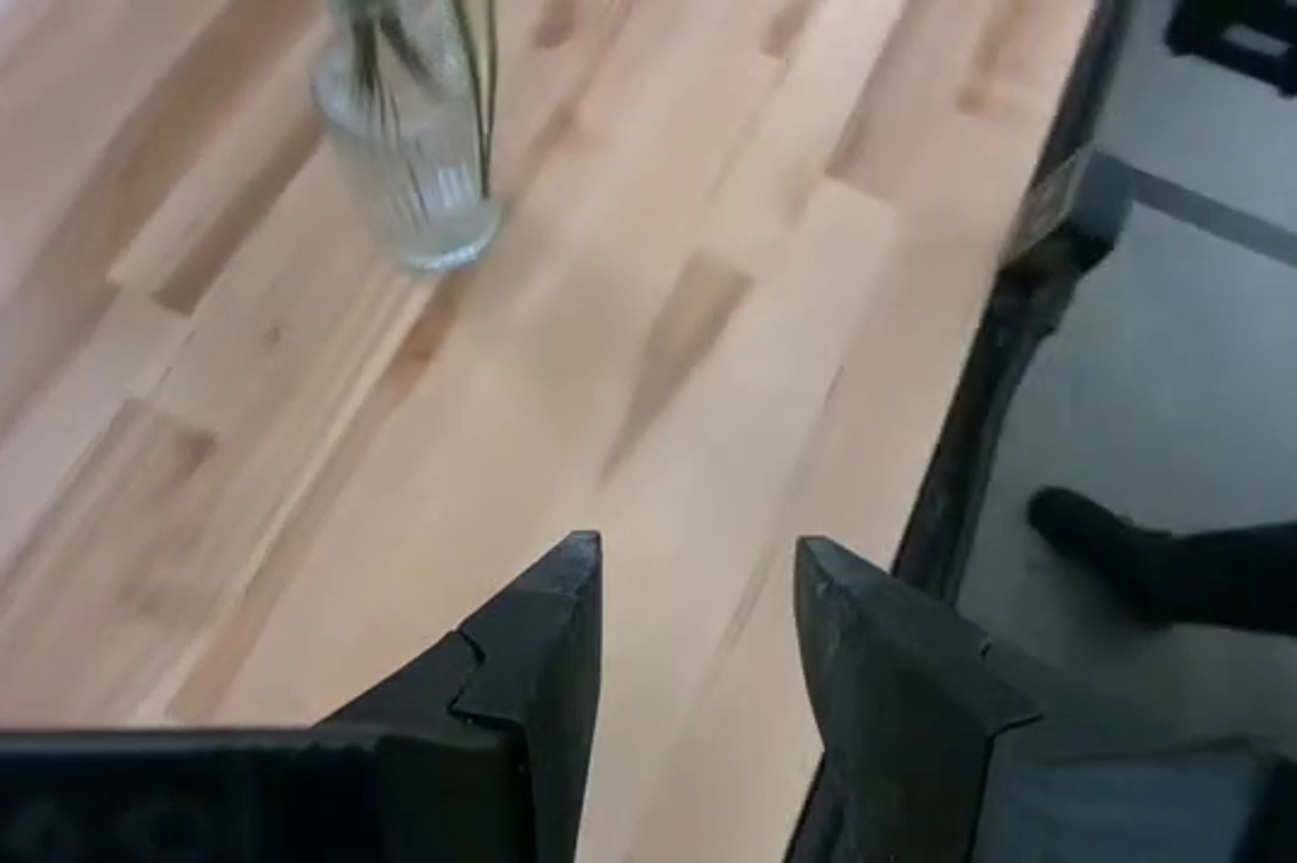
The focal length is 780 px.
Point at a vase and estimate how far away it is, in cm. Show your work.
Position in the image: (403, 75)
Edge pixels: (328, 137), (489, 130)
Size in pixels = √((489 − 328)² + (137 − 130)²) = 161 px
Real size ≈ 5.9 cm
Depth = focal length × real size / size in pixels = 780 × 5.9 / 161 = 28.6 cm
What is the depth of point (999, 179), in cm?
38.6
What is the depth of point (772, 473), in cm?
33.1
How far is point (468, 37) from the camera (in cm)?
27.8
